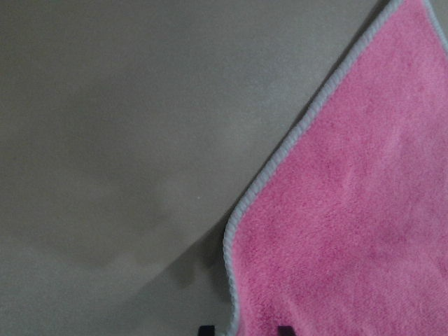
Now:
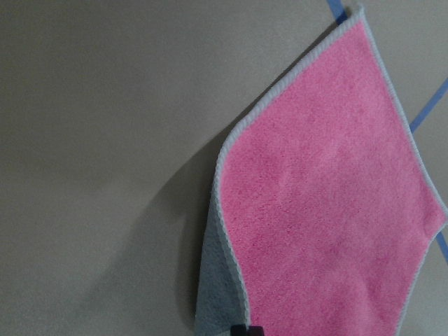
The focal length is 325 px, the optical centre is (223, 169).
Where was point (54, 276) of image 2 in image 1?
[19, 247]
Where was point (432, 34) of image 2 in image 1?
out of view
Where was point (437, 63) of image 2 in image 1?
out of view
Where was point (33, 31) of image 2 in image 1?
out of view
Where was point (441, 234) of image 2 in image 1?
out of view
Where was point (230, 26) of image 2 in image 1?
out of view
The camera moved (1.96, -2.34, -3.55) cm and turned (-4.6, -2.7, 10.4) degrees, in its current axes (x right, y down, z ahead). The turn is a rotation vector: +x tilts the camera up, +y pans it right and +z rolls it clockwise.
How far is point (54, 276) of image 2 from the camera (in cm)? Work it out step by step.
In image 1: (19, 247)
Lens distortion: small
With the camera's turn undone = (19, 247) rotated by (4.6, 2.7, -10.4) degrees = (58, 251)
Shift in y = 251 - 276 = -25 px
Pixels from centre = 251 - 169 = 82 px
Depth = (focal length * move down - pixels from centre * move ahead) / shift = (325 * (-2.34) - 82 * (-3.55)) / (-25) = (-760.5 - (-291.1)) / (-25) = -469.4 / (-25) = 18.8 cm
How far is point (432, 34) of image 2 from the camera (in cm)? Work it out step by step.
In image 1: out of view, so can't triangulate
Depth by eye ~ 27.9 cm
